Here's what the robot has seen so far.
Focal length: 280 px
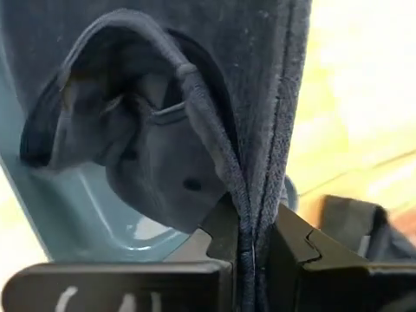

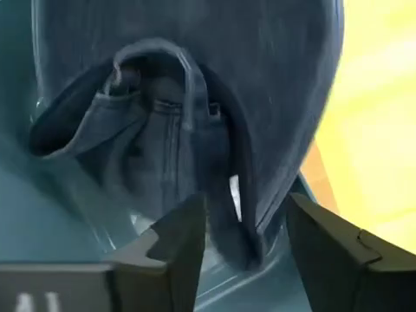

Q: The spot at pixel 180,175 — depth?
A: About 19.0 centimeters.
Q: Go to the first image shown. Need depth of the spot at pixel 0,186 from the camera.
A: About 28.6 centimeters.
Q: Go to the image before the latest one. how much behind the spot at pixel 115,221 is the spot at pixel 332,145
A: About 8.3 centimeters.
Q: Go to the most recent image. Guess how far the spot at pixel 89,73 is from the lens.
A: About 18.3 centimeters.
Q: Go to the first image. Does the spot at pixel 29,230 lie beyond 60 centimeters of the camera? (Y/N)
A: N.
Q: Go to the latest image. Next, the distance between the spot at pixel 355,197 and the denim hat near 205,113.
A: About 15.9 centimeters.
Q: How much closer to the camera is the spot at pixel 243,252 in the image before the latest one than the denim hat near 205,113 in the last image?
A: 8.7 centimeters.
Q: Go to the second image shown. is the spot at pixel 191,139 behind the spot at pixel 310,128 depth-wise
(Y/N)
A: Y.
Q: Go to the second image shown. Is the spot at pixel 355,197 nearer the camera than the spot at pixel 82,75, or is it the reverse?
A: The spot at pixel 82,75.
